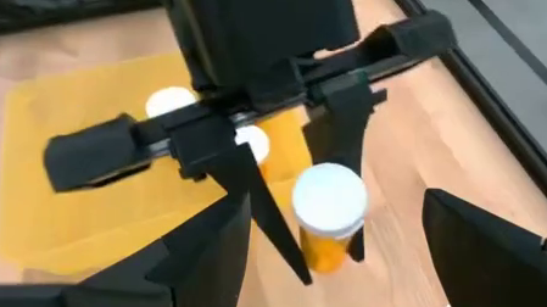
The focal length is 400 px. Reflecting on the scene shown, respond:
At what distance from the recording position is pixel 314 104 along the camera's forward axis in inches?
6.87

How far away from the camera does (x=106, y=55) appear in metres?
0.500

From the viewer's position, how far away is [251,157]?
0.523 feet

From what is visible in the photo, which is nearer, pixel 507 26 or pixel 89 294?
pixel 89 294

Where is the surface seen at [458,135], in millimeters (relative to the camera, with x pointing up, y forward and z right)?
(20, 430, 209)

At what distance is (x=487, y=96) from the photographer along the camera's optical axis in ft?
1.431

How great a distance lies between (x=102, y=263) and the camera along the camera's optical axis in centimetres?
34.9

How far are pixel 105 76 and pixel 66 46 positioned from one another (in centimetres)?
15.6

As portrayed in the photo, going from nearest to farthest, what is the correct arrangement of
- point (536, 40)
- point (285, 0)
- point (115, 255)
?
point (285, 0) → point (115, 255) → point (536, 40)

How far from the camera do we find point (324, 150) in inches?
7.25

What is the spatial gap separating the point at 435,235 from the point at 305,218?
46mm

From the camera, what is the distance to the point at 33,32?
0.524 m

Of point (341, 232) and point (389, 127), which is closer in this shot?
point (341, 232)

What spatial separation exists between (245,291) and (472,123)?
0.309m

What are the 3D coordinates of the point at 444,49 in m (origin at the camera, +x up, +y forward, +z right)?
(0.048, 0.175, 0.079)

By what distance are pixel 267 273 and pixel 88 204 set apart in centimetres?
18.5

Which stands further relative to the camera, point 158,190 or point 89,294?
point 158,190

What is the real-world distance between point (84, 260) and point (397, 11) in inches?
19.33

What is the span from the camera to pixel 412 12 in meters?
0.531

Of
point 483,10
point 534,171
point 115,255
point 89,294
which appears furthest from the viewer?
point 483,10

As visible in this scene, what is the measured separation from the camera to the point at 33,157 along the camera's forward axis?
1.241ft

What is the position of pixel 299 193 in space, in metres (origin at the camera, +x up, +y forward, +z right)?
(-0.014, 0.138, 0.009)

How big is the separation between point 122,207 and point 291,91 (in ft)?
0.938
